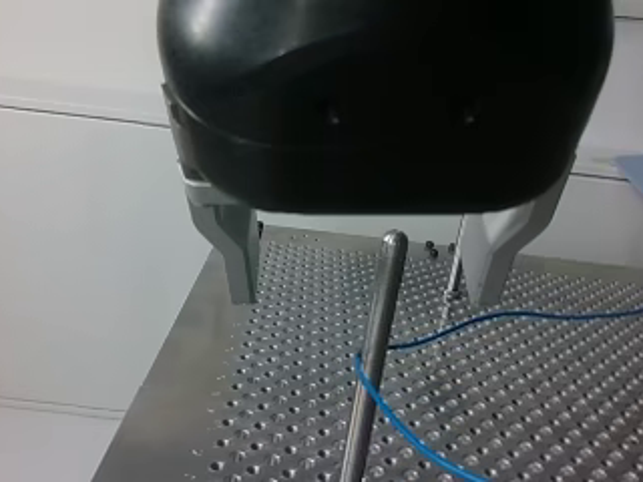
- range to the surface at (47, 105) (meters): 1.18
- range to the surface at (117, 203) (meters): 1.24
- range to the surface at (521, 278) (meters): 0.69
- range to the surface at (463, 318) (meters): 0.57
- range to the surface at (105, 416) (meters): 1.41
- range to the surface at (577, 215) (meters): 1.26
